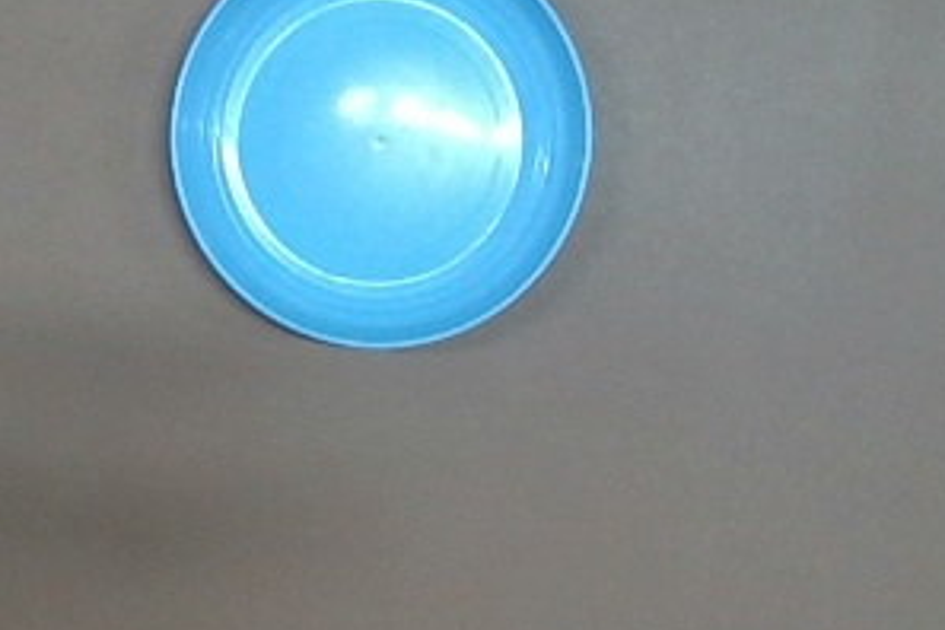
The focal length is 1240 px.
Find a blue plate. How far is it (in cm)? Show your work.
Location: (383, 103)
Endpoints: (173, 136), (590, 136)
Apparent size = 590 - 173 = 417 px
True size ≈ 19.6 cm
Distance = focal length · true size / apparent size = 1240 · 19.6 / 417 = 58.3 cm
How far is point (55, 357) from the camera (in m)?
0.620
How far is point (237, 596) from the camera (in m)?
0.633
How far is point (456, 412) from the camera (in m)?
0.617
